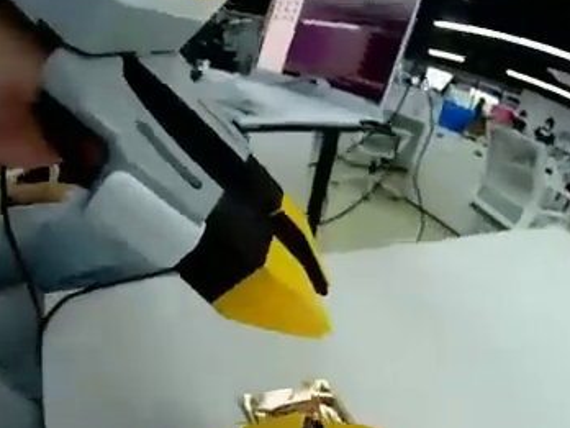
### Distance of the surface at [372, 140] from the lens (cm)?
roughly 282.3 centimeters

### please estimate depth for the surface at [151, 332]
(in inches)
roughly 9.1 inches

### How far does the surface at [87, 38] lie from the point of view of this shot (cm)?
roughly 7.4 centimeters

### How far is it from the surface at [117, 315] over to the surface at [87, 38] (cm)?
roughly 21.9 centimeters

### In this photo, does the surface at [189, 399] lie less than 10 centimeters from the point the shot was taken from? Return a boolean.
false

